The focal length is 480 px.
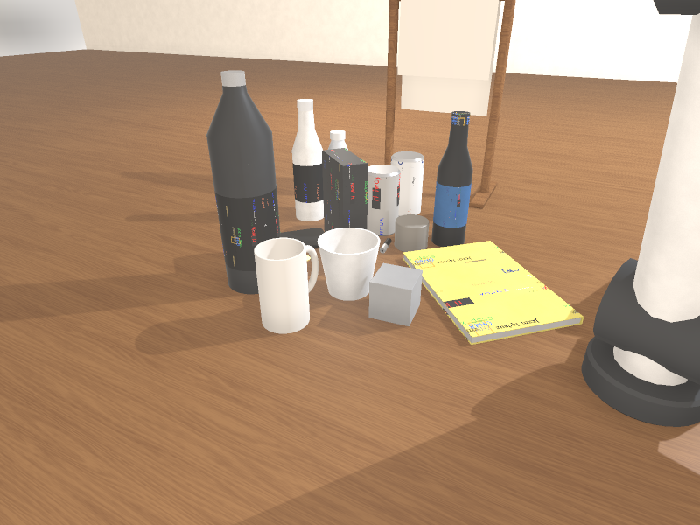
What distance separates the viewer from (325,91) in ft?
7.90

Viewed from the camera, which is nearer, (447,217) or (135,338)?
(135,338)

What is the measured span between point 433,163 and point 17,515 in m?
1.15

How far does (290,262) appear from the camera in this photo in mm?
592

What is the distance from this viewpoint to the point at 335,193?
0.75 metres

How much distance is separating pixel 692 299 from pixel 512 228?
0.51 m

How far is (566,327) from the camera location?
0.65 meters

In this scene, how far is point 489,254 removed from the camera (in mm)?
812

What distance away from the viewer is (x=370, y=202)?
2.879ft

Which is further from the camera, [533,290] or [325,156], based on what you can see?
[325,156]

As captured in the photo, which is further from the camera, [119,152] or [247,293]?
[119,152]

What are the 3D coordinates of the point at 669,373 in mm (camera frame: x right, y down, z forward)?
(330, 114, 493)

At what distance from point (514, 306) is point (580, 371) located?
12.9 centimetres

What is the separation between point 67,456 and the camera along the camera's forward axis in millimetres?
467

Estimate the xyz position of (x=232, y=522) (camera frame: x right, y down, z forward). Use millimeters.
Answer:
(-100, 221, 407)

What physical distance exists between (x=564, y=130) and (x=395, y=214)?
1062mm

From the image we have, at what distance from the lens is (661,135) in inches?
62.37
